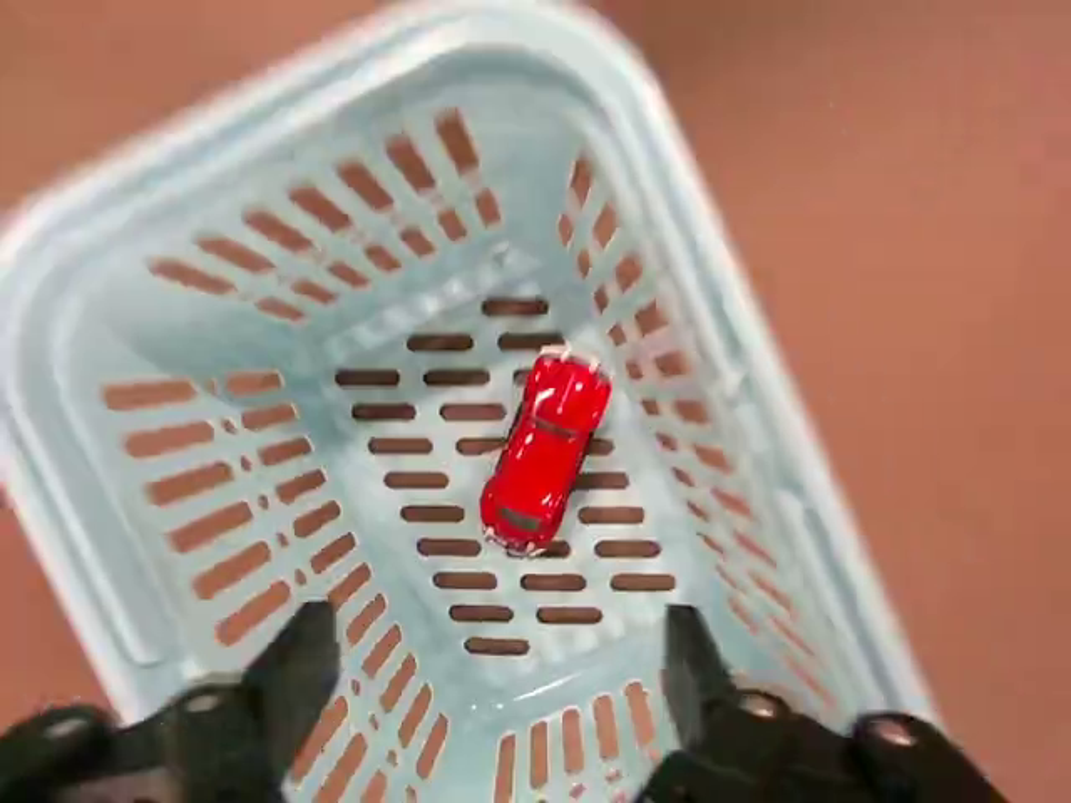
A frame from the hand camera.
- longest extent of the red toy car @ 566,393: 110 mm.
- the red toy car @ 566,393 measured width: 41 mm.
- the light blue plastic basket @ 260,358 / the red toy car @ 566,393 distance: 161 mm.
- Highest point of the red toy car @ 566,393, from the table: 43 mm.
